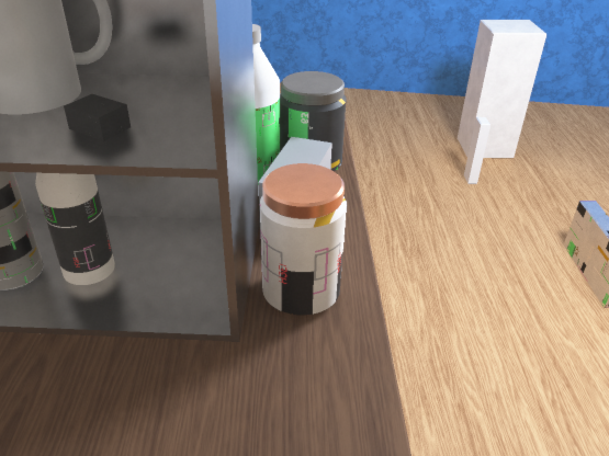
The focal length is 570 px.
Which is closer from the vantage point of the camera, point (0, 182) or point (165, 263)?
point (0, 182)

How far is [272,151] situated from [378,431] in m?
0.34

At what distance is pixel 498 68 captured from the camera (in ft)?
7.97

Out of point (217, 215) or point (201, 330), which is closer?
point (201, 330)

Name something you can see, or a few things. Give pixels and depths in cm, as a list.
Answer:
- mug [21,35]: 41.5 cm
- jar [302,238]: 44.8 cm
- block [98,116]: 40.1 cm

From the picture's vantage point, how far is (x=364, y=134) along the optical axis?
112.96 inches

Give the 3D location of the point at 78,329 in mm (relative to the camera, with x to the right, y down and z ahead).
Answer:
(-192, 86, 476)

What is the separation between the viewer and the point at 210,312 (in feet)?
1.62

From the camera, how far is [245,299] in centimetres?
50.8

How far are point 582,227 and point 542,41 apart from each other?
33.62 inches

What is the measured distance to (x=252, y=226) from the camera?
0.55 meters

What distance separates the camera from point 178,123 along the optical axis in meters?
0.44

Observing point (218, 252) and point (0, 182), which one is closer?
point (0, 182)

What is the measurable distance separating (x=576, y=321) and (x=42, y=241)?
1703 mm

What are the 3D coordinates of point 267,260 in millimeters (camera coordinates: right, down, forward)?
(-32, 28, 481)

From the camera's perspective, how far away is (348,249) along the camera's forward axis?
1.919 ft

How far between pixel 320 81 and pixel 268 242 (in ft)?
0.90

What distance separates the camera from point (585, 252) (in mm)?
1979
